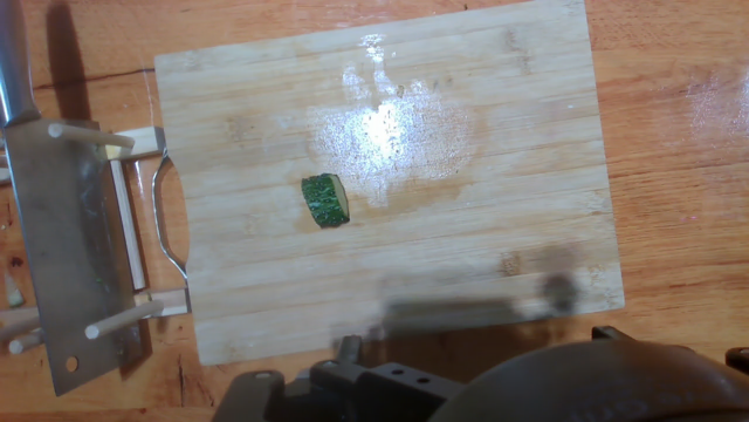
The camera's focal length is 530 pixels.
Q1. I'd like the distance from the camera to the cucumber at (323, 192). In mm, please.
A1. 375 mm

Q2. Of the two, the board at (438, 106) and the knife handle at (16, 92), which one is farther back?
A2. the board

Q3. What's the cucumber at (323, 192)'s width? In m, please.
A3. 0.029 m

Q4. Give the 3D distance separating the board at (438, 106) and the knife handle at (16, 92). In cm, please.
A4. 28.2 cm

